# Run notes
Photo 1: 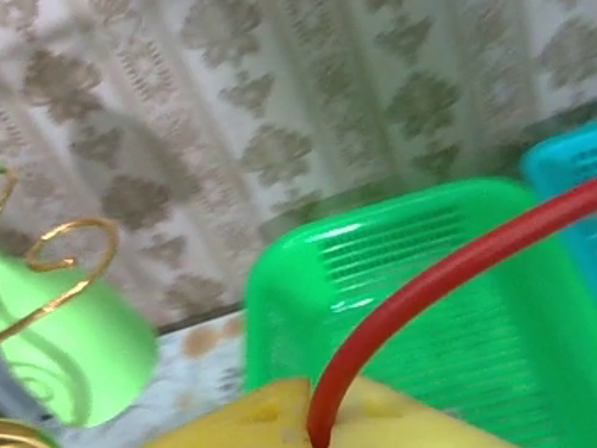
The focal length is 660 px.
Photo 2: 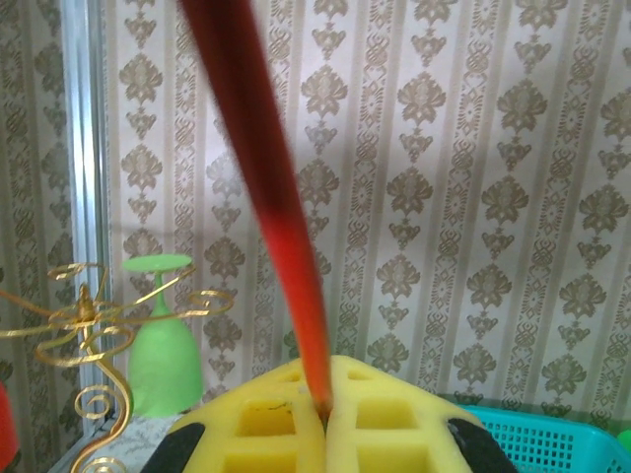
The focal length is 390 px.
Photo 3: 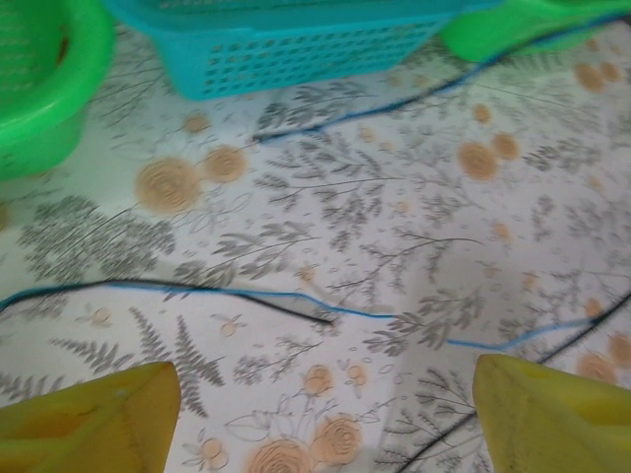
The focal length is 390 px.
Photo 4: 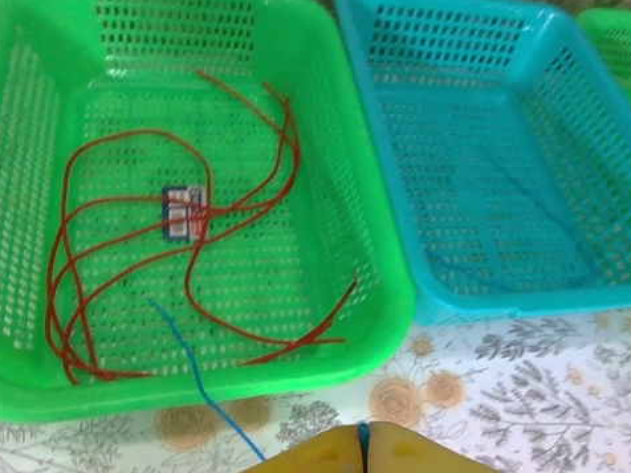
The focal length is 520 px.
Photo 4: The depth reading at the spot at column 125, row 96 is 499 mm.
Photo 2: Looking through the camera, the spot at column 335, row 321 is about 636 mm away.
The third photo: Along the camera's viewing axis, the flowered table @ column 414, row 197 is 312 mm out.
